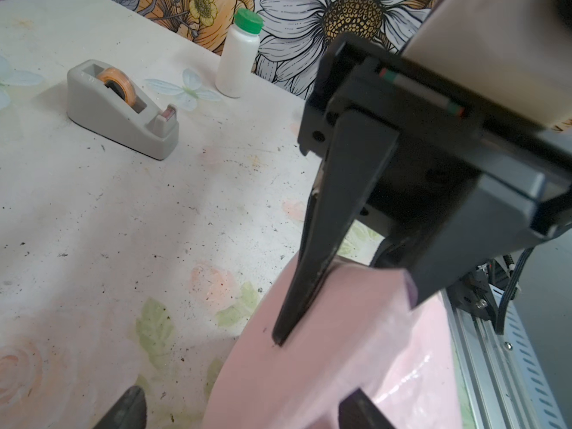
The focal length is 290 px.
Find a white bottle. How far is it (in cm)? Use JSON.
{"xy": [242, 44], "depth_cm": 42.3}
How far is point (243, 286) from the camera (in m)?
0.28
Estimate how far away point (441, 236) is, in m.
0.09
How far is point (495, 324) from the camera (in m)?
0.36
